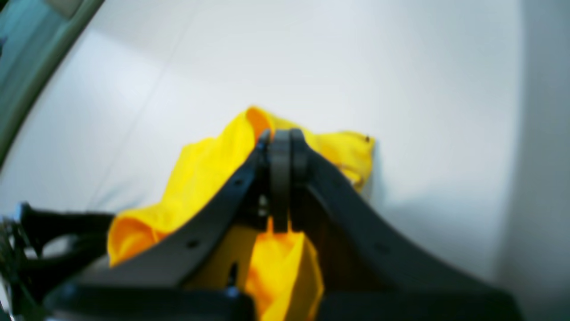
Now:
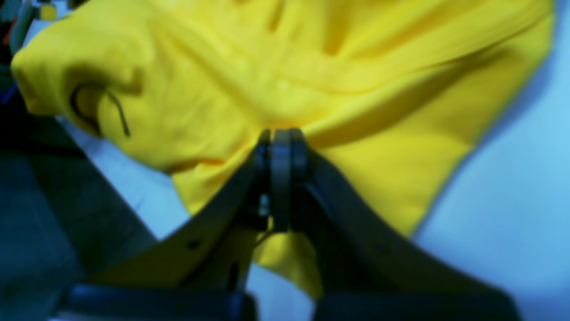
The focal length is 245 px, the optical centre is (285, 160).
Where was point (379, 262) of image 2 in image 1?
on the gripper
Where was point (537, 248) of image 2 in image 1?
out of view
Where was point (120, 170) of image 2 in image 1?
out of view
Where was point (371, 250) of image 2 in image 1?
on the gripper
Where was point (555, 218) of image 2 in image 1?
out of view
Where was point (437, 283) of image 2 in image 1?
on the gripper
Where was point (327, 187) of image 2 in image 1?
on the gripper
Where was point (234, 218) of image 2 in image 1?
on the gripper
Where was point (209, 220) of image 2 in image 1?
on the gripper
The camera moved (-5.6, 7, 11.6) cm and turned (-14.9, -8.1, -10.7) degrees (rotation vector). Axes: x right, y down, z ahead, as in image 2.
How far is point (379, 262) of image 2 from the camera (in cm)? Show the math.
Same point in image 1: it moves with the camera, so can't triangulate
Depth by eye ≈ 5.3 cm
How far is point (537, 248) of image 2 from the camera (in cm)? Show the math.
Same point in image 1: out of view, so can't triangulate
Depth by eye ≈ 10.4 cm
